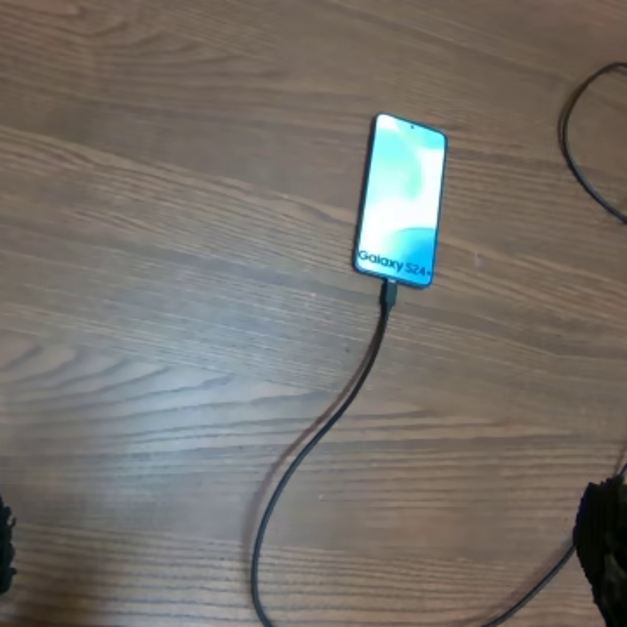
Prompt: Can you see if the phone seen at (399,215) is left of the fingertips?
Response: No.

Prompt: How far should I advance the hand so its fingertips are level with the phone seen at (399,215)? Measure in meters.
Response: I'd say 0.425 meters.

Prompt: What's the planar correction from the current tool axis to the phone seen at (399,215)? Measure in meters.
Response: Move 0.104 meters to the right and 0.071 meters down.

